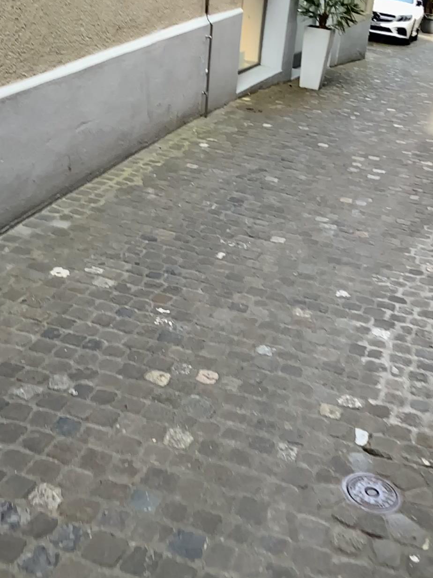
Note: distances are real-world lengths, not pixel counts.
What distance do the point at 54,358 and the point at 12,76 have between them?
1483 mm

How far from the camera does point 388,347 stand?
3.16 m

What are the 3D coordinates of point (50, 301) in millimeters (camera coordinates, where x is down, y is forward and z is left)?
(54, 3179, 697)

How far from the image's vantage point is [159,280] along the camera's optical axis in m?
3.49

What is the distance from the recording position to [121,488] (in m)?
2.21

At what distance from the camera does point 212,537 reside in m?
2.07

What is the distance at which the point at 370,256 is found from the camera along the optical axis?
13.4 feet

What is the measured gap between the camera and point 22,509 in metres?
2.08

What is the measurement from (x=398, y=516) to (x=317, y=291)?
4.98ft

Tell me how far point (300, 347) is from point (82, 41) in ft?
7.26

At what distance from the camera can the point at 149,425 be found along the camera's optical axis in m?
2.50

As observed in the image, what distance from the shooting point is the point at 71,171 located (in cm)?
432

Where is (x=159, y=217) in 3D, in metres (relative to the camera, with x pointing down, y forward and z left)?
(-0.41, 4.23, 0.32)

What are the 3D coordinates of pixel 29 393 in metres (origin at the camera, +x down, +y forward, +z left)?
(0.35, 2.57, 0.63)

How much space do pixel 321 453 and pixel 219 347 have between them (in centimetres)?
71

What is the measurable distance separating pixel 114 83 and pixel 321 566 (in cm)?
344

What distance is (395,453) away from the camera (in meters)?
2.51
